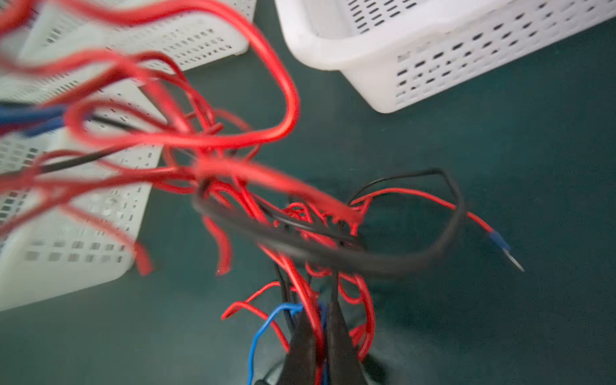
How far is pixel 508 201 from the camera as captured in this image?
0.14 m

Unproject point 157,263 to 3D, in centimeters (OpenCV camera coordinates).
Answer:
(-16.5, 7.2, 25.9)

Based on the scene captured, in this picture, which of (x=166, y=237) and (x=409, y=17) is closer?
(x=409, y=17)

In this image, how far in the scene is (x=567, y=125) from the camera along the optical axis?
13.8 cm

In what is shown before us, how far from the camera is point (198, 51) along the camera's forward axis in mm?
290

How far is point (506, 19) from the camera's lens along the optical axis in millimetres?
108

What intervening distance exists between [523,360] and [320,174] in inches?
6.77

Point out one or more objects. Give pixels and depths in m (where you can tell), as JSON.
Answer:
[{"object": "red cables", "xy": [291, 94]}, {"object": "basket", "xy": [336, 56], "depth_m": 0.099}]

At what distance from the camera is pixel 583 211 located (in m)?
0.12

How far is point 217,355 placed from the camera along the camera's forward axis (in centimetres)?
19.8

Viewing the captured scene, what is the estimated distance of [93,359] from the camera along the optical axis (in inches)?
10.05

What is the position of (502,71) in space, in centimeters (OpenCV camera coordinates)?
(15.4, -9.0, 16.4)

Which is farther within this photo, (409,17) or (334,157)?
(334,157)

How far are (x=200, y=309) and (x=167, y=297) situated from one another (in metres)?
0.05

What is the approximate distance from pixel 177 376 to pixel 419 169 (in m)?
0.27

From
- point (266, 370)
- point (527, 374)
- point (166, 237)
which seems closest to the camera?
point (527, 374)

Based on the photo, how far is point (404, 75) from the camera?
5.22 inches

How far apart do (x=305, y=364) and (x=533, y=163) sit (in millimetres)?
183
